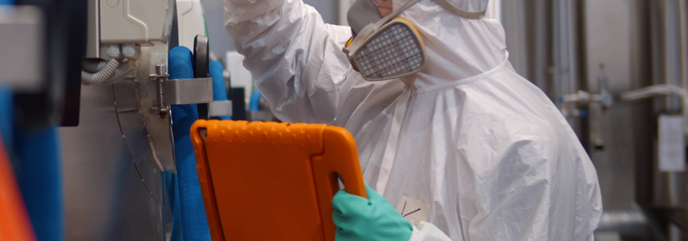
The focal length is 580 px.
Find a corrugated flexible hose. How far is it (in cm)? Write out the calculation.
Position in the image: (105, 71)
Edges: (81, 73), (135, 69)
Apparent size = √((135 - 81)² + (73 - 69)²) = 54 px
True size ≈ 7.1 cm
Distance from the camera = focal length · true size / apparent size = 580 · 7.1 / 54 = 76.3 cm
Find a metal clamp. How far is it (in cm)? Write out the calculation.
Position in the image: (179, 90)
Edges: (157, 89), (212, 92)
Apparent size = √((212 - 157)² + (92 - 89)²) = 55 px
True size ≈ 9.1 cm
Distance from the camera = focal length · true size / apparent size = 580 · 9.1 / 55 = 96.0 cm
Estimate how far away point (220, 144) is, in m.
0.75
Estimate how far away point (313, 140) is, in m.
0.70
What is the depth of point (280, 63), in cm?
126.3
